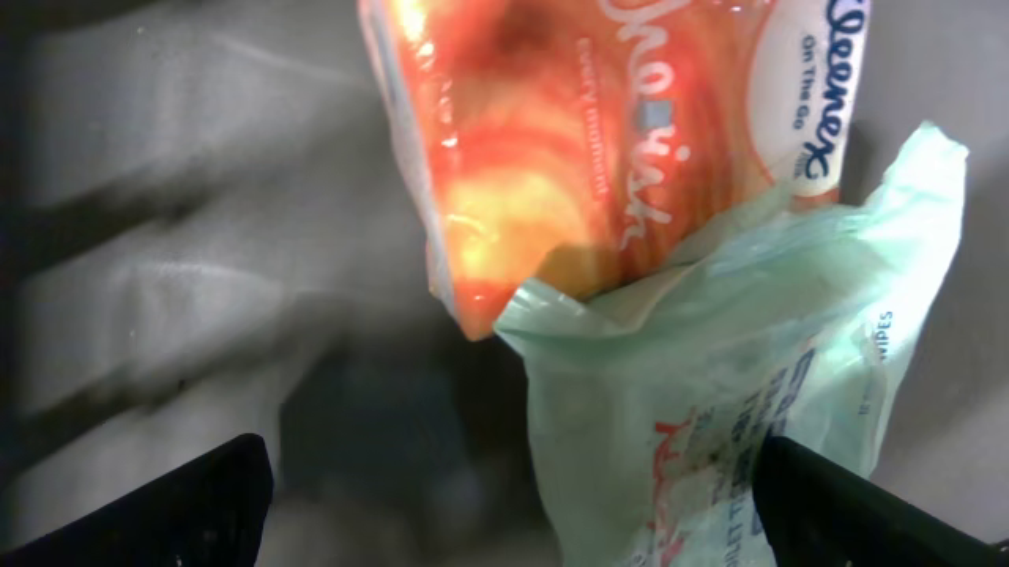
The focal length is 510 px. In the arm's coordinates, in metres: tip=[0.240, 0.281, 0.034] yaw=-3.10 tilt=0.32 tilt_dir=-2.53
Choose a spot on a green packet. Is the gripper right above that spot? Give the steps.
Green packet: at (751, 347)
Going straight down, the gripper lands at: (480, 413)
Error right in the image ≈ 0.035 m
Error up in the image ≈ 0.028 m
Image right, in the arm's axes = (cos(yaw), sin(yaw)) = (cos(-3.10), sin(-3.10)) = (-0.999, -0.042)
Image up, in the arm's axes = (-sin(yaw), cos(yaw)) = (0.042, -0.999)
Move = error right * image right + error up * image up = 0.035 * (-0.999, -0.042) + 0.028 * (0.042, -0.999) = (-0.034, -0.029) m
Goal = tip + move = (0.240, 0.281) + (-0.034, -0.029) = (0.206, 0.252) m
Length of the move = sqrt((-0.034)^2 + (-0.029)^2) = 0.045 m
Lined up (within 0.02 m)? 0.045 >= 0.02, so no
